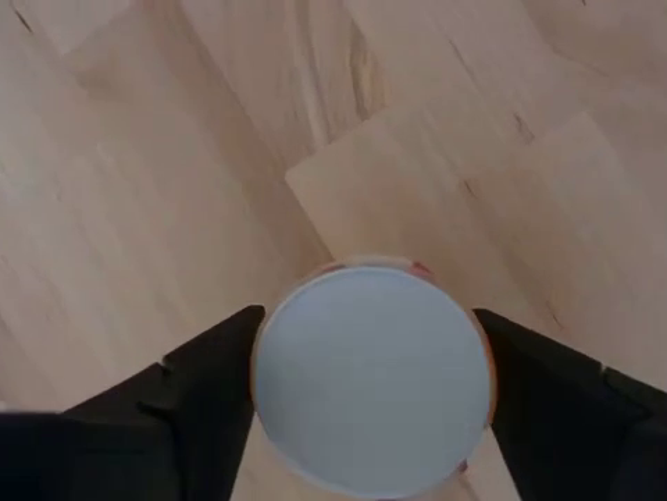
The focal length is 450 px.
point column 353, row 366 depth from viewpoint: 8 centimeters.
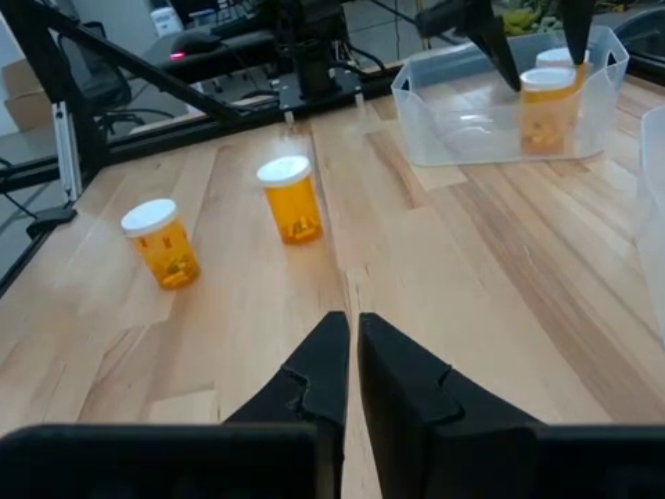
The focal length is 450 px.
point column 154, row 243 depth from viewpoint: 35 centimeters.
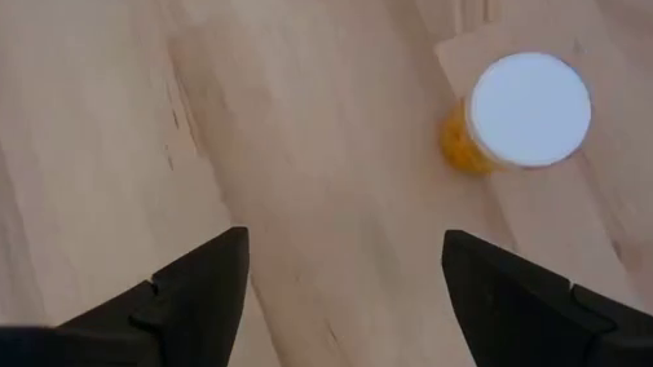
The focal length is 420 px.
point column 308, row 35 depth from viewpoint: 24 centimeters.
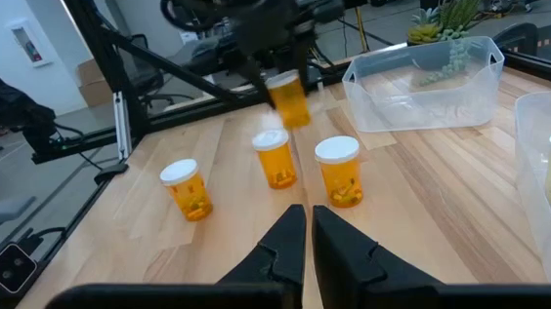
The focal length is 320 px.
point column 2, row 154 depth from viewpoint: 354 centimeters.
